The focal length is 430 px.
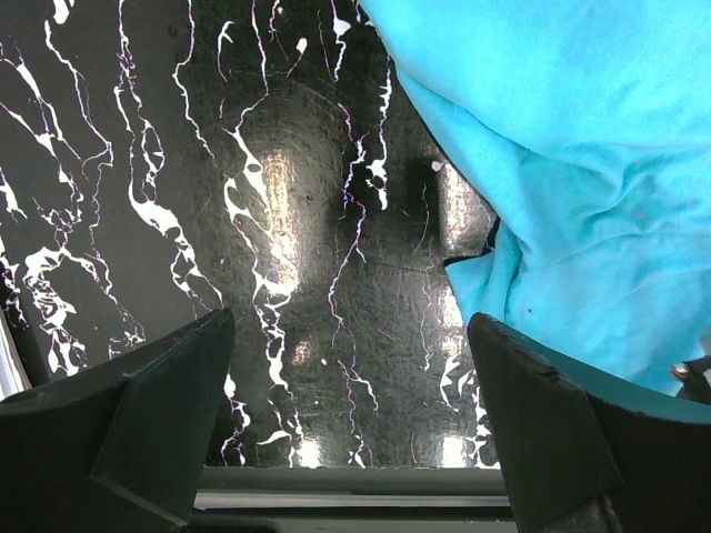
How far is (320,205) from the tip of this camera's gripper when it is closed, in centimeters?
10.5

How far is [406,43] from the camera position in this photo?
0.606 ft

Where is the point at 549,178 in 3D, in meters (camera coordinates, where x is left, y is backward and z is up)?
(-0.094, -0.212, 0.045)

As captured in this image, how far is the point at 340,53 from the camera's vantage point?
0.213 metres

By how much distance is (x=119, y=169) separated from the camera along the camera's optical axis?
23.7cm

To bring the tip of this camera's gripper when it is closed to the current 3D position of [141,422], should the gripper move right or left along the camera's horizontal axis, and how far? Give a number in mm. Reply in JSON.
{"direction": "left", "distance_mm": 41}

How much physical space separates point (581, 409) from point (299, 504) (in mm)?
284

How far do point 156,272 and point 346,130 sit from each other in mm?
138

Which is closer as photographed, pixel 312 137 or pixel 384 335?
pixel 312 137

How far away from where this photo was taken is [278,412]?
27.9 cm

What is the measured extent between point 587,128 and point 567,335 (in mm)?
114

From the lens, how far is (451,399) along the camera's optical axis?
269 millimetres

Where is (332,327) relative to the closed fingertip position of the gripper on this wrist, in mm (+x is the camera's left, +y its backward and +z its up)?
(13, -109, -14)

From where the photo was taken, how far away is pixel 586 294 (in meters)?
0.227

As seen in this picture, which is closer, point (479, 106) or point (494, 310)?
point (479, 106)

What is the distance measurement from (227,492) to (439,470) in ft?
0.511

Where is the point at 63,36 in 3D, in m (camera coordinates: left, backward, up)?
(0.149, -0.217, 0.119)

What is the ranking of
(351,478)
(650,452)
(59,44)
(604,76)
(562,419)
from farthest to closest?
1. (351,478)
2. (59,44)
3. (604,76)
4. (562,419)
5. (650,452)

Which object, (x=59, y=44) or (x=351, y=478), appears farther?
(x=351, y=478)

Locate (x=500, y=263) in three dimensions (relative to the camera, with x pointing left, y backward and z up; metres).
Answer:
(-0.075, -0.225, 0.004)

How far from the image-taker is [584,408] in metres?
0.079

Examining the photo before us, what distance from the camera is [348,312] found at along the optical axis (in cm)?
25.5

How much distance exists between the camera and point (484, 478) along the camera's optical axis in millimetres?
290

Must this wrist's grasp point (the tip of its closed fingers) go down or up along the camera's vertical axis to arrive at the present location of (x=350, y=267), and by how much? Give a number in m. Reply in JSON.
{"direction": "up", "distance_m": 0.021}

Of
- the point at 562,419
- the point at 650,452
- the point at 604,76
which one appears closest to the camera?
the point at 650,452

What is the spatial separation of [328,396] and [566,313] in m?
0.149

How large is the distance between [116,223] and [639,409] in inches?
10.22
